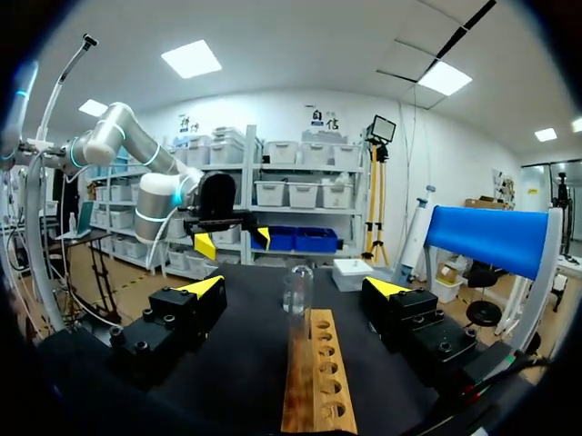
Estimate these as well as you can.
Q: How far are the test tube at (297, 291) and the spot at pixel (145, 112) from each other in m?
A: My estimate is 4.2 m.
Q: Could you estimate how far the spot at pixel (316, 223) is from the camera in m?
A: I'd say 2.4 m.
Q: Which object, the test tube at (297, 291) or the spot at pixel (145, 112), has more distance to the camera?
A: The spot at pixel (145, 112).
Q: Need depth of the spot at pixel (355, 242) from the camera. [m]
A: 2.2 m.
Q: Camera-to-spot at pixel (318, 264) range in m?
A: Maybe 2.2 m.
Q: Depth of the spot at pixel (303, 97) from the viewer in m?
A: It's 2.3 m away.
Q: Estimate the distance between the camera and the spot at pixel (442, 126). [m]
A: Close to 2.3 m.
